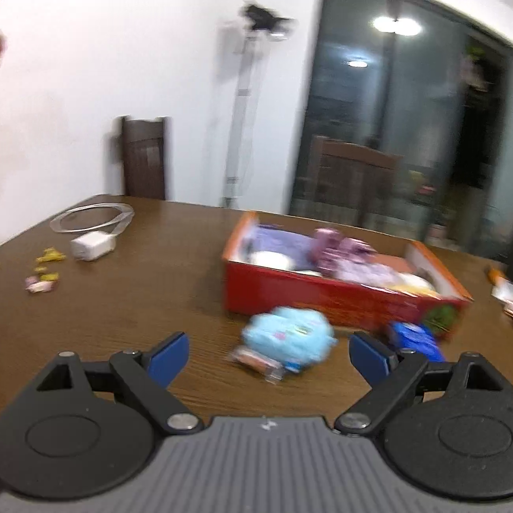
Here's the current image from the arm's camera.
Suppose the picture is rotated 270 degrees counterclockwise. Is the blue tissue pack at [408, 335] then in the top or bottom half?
bottom
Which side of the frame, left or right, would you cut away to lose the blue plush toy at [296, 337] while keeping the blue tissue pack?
left
